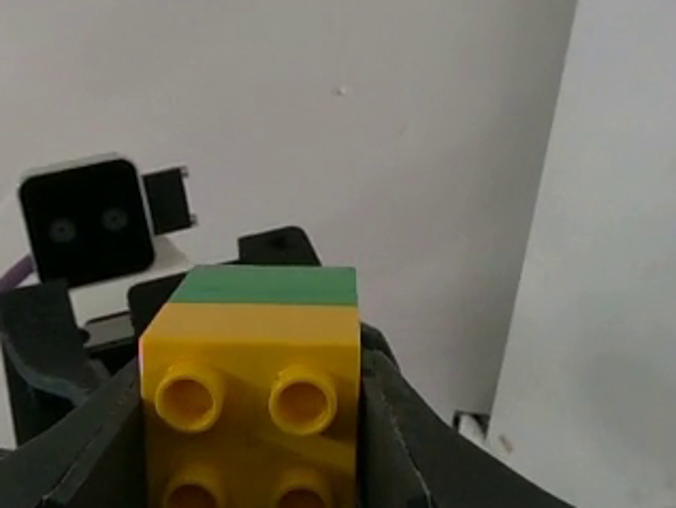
Prompt: Range to the spot at (619, 131) (millimeters)? Format: JSON
Response: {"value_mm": 561}

Prompt: dist the spot at (306, 477) to the yellow brick near (252, 419) (millimeters)? Format: JSON
Response: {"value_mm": 11}

Prompt: If you measured straight from the spot at (468, 308) to the spot at (188, 86) with a ruler, what would you get (millimeters)? Format: JSON
Response: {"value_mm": 317}

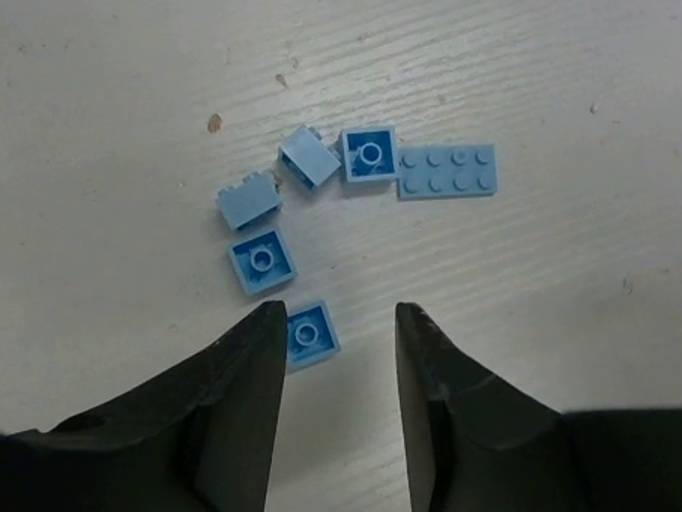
Prompt: Range to the tipped brick near (248, 200) (millimeters)? Format: JSON
Response: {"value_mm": 165}

Prompt: dist the tipped brick near (248, 200) to the white table near (639, 32) (millimeters)? Format: JSON
Response: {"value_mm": 147}

Prompt: If you measured straight from the flat light-blue eight-stud plate near (448, 170) to the spot at (455, 301) with a ruler, what would you get (millimeters)? Format: JSON
Response: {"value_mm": 42}

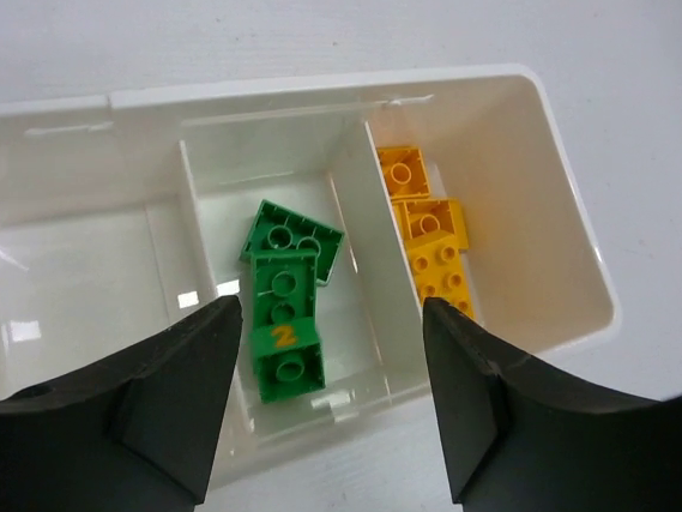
Prompt: Range to the spot at (254, 354) (millimeters)? Format: JSON
Response: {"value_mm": 215}

Prompt: dist the spot at (670, 77) to the white tray near (575, 232) (millimeters)? Format: JSON
Response: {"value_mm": 304}

Prompt: If you measured straight from the spot at (285, 479) to the spot at (225, 62) with a ruler, what would you get (millimeters)? Format: JSON
Response: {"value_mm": 243}

